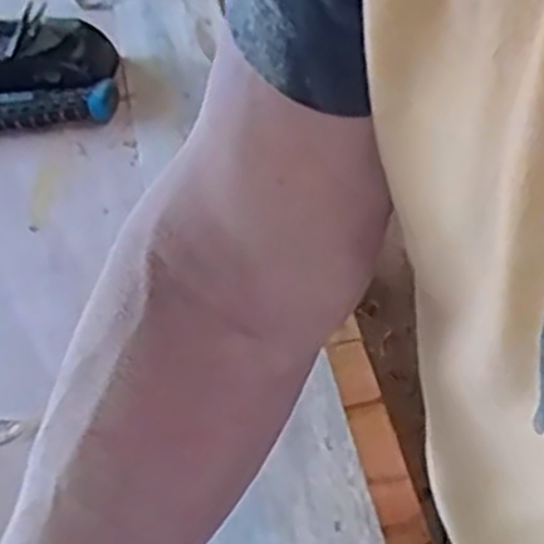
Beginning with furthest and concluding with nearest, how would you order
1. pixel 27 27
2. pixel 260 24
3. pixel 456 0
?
1. pixel 27 27
2. pixel 260 24
3. pixel 456 0

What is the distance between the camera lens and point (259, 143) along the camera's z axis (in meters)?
0.308

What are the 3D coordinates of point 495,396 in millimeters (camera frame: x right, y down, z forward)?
(72, 40, 295)

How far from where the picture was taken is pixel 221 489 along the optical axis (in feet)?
1.230

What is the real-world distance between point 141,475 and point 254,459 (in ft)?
0.162

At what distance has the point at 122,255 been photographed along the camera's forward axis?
0.360 metres

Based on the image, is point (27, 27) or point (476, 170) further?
point (27, 27)

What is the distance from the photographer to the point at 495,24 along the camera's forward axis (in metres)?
0.218

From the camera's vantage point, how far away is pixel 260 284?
344mm

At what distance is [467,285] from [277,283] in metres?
0.082

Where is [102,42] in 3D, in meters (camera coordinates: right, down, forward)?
(-0.134, -0.183, 0.777)

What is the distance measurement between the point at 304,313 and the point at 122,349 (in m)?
0.069

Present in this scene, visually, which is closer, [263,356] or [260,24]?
[260,24]

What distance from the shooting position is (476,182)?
0.250 meters

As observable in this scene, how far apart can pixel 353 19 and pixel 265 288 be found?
0.116 m

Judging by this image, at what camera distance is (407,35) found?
24.8cm

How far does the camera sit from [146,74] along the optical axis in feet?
2.568

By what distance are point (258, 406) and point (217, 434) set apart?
0.062ft

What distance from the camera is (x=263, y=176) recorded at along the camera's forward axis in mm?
315

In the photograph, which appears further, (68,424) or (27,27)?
(27,27)

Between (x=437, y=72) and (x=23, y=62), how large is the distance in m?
0.571

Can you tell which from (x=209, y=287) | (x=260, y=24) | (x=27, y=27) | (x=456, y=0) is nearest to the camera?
(x=456, y=0)

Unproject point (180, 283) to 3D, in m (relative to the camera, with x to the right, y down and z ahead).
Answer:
(-0.033, 0.004, 0.349)
